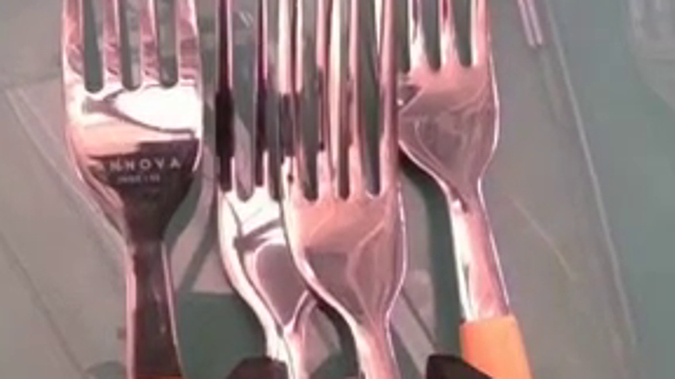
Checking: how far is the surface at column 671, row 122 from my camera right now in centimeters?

16.6 centimetres

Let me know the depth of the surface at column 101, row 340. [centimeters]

13.6 centimetres

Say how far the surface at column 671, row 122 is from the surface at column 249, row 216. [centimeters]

9.2 centimetres

